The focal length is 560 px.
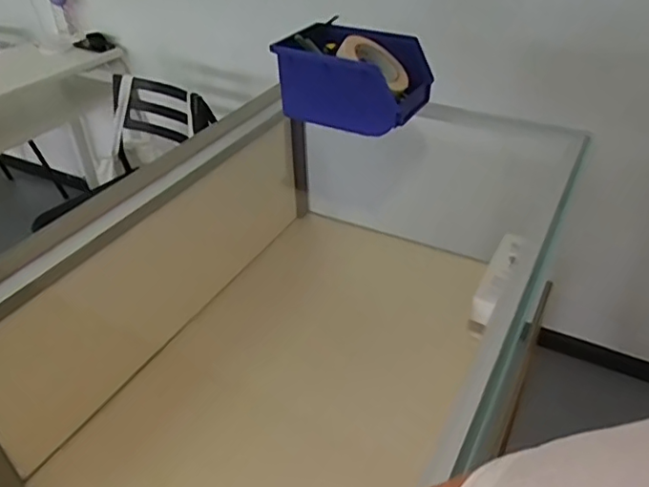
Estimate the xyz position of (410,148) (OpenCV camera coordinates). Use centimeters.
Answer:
(14.9, -16.4, 96.8)

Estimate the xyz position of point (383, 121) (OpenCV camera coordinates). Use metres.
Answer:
(0.083, -0.172, 0.790)

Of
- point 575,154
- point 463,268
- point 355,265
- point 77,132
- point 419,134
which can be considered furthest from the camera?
point 77,132

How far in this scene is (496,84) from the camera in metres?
0.821

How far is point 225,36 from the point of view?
1915 mm

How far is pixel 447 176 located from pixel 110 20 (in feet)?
5.166

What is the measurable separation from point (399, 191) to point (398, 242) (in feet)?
0.398

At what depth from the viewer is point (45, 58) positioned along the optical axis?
207.1 centimetres

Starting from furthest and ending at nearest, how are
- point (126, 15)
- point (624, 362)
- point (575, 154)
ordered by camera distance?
point (126, 15), point (624, 362), point (575, 154)

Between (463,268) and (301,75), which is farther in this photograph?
(463,268)

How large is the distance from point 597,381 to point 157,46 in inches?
72.34

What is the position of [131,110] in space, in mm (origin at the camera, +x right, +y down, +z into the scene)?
(-617, -425, 1788)

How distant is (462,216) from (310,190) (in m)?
0.312

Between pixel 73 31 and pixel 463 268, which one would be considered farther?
pixel 73 31

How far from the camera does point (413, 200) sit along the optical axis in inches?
40.63

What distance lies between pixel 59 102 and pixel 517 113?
6.398 feet

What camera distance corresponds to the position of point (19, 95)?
2188 millimetres

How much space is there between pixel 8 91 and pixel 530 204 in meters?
2.070

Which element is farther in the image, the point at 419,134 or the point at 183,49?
the point at 183,49

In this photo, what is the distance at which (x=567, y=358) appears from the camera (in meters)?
1.691

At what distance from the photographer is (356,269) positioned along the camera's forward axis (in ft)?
3.884

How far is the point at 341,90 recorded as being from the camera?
0.798m

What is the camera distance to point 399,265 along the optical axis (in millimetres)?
1141
